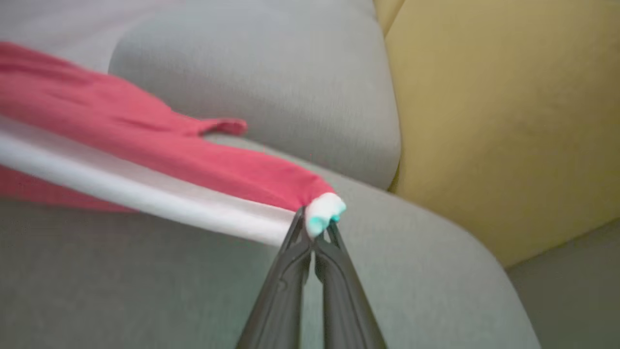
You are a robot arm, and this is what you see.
Input: Compare the depth of the spot at x=79, y=281 and the spot at x=198, y=26; which is closer to the camera?
Output: the spot at x=79, y=281
Input: What's the distance from my viewpoint to the spot at x=423, y=129?
Output: ~18.6 inches
Input: Let me know the depth of the spot at x=164, y=302.
Output: ~5.3 inches
Input: The spot at x=547, y=153 vs the spot at x=122, y=48, which is nearer the lens?
Output: the spot at x=547, y=153
Input: The spot at x=489, y=82 — depth?
Output: ~13.9 inches
Input: Q: distance between the spot at x=79, y=281 and the spot at x=122, y=48?
Output: ~16.0 inches
Input: Q: distance between the spot at x=489, y=82 and the spot at x=547, y=153?
Output: ~5.2 inches
Input: What is the true 3D distance from the spot at x=198, y=26 to the spot at x=423, y=129?
Output: ~18.0 inches
